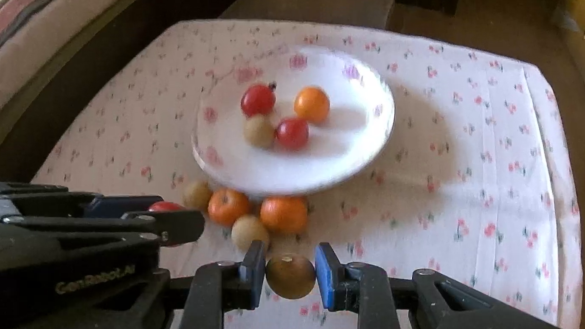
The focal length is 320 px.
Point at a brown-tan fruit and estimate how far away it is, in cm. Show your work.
Position in the image: (291, 274)
Edges: (289, 253), (292, 300)
Apparent span = √((292 − 289)² + (300 − 253)²) = 47 px
Real span ≈ 2.0 cm
Depth = focal length × real span / apparent span = 320 × 2.0 / 47 = 13.6 cm
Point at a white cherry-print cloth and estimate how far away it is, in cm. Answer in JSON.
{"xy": [476, 157], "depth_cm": 25.4}
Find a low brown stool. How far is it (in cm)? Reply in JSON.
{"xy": [315, 4], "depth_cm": 46.1}
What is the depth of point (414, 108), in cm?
29.8
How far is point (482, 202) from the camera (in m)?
0.230
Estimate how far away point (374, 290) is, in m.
0.080
